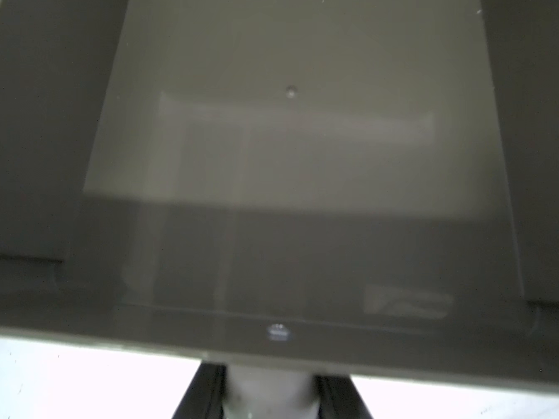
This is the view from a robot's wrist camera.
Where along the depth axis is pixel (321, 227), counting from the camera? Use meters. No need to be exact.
0.12 meters.
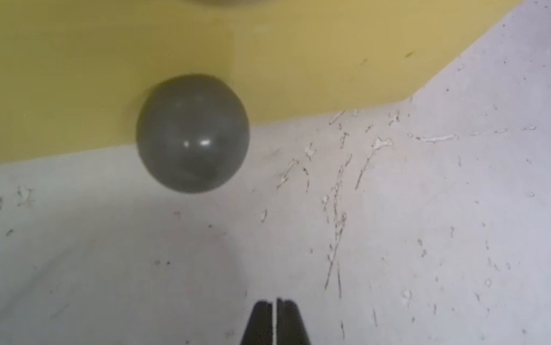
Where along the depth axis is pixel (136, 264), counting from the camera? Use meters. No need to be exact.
0.12 meters.
